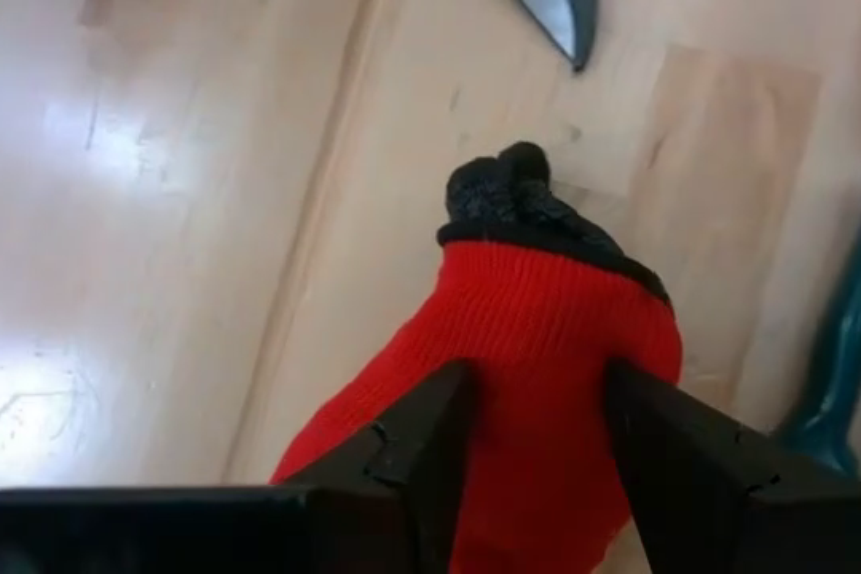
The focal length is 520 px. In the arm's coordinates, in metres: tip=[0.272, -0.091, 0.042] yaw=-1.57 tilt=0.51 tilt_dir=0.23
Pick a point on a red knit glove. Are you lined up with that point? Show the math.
Red knit glove: at (526, 375)
Where the gripper would land: (540, 381)
Gap right in the picture ≈ -0.002 m
Gap up in the picture ≈ 0.002 m
Picture right, in the arm's axes = (cos(yaw), sin(yaw)) = (cos(-1.57), sin(-1.57)) = (0.001, -1.000)
Picture up, in the arm's axes = (-sin(yaw), cos(yaw)) = (1.000, 0.001)
Move = gap right × picture right + gap up × picture up = -0.002 × (0.001, -1.000) + 0.002 × (1.000, 0.001) = (0.002, 0.002) m
Target = tip + move = (0.272, -0.091) + (0.002, 0.002) = (0.274, -0.089) m
Length of the move = √(0.002² + 0.002²) = 0.003 m
Lined up (within 0.02 m)? 0.003 < 0.02, so yes
